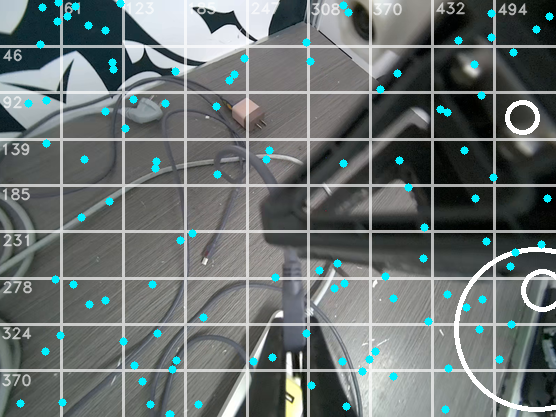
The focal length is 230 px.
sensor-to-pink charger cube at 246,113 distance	41.3 cm.
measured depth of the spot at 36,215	31.6 cm.
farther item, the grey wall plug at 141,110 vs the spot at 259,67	The spot at 259,67.
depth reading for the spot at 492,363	33.1 cm.
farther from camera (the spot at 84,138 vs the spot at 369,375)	The spot at 84,138.
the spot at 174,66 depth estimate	47.4 cm.
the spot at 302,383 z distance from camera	6.8 cm.
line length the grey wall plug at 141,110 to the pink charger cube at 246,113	16.6 cm.
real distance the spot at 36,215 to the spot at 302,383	40.3 cm.
